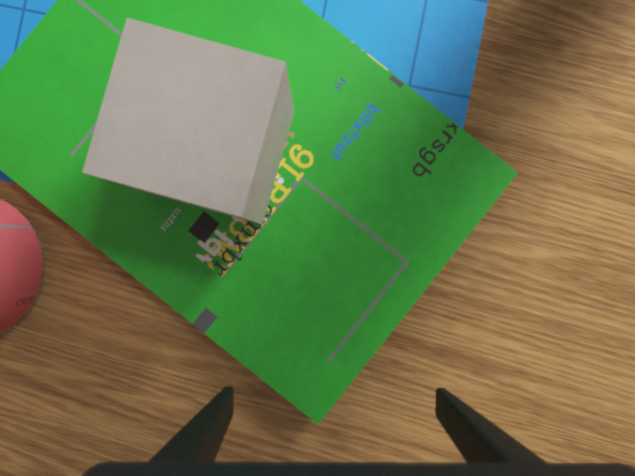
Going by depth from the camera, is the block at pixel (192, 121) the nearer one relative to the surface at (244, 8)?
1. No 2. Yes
2
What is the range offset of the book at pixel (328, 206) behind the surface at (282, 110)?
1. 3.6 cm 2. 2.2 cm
1
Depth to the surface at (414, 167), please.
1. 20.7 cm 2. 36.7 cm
1
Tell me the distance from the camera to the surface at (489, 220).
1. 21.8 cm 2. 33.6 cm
1
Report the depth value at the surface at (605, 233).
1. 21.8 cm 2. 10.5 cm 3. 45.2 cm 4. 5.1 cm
1
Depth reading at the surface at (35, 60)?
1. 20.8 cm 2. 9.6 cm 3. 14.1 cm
1
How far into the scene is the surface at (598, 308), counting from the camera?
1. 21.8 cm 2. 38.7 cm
1
